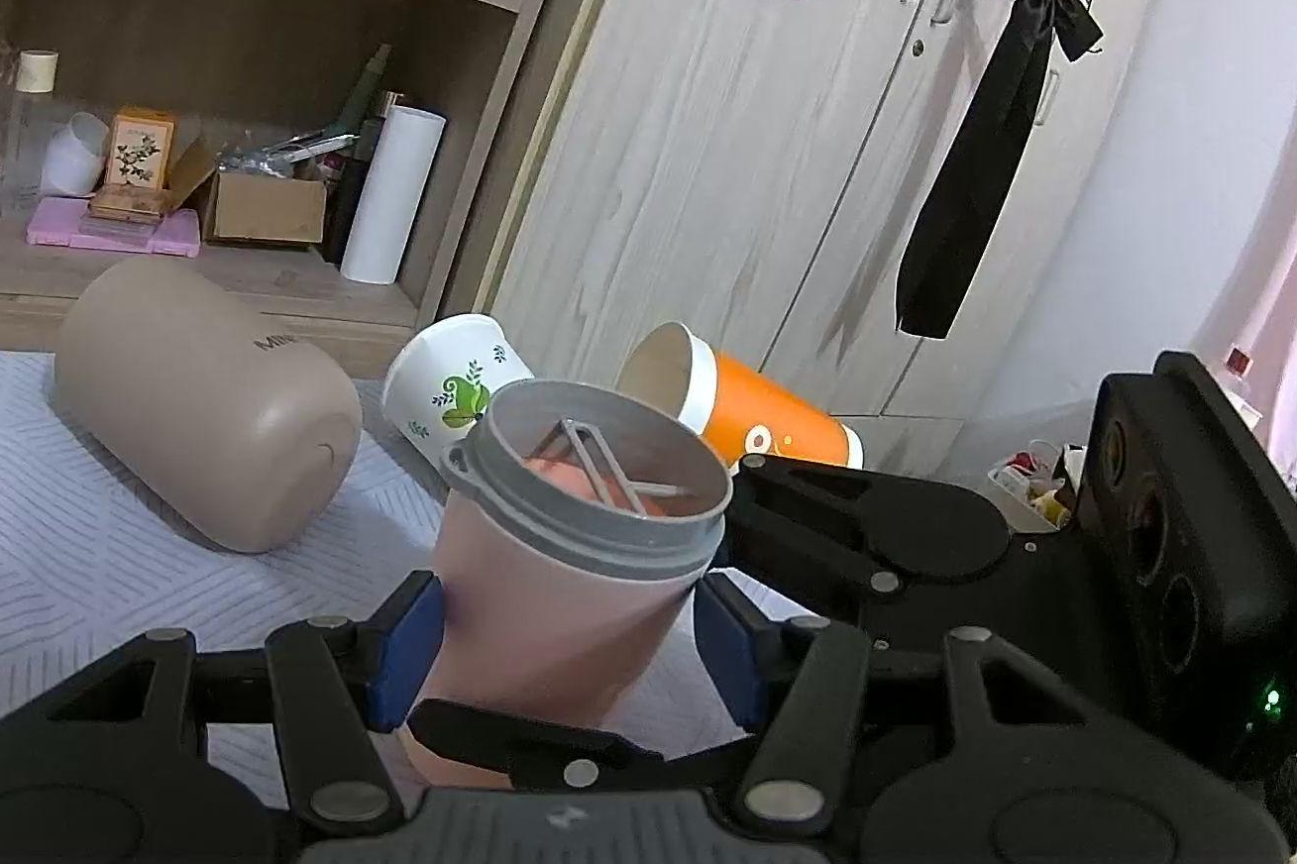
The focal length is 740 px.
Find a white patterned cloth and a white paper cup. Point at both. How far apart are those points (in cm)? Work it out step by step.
White patterned cloth: at (54, 552), depth: about 20.3 cm
White paper cup: at (445, 378), depth: about 30.1 cm
Gap across the image: about 13.7 cm
Depth gap = 30.1 - 20.3 = 9.8 cm
Distance = sqrt(gap across the image^2 + depth gap^2) = sqrt(13.7^2 + 9.8^2) = 16.8 cm
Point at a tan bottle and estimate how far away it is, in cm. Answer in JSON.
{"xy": [231, 417], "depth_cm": 21.1}
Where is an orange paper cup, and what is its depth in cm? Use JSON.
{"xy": [742, 413], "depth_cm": 37.1}
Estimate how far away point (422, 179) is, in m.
0.684
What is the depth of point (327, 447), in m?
0.241
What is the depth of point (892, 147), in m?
0.775
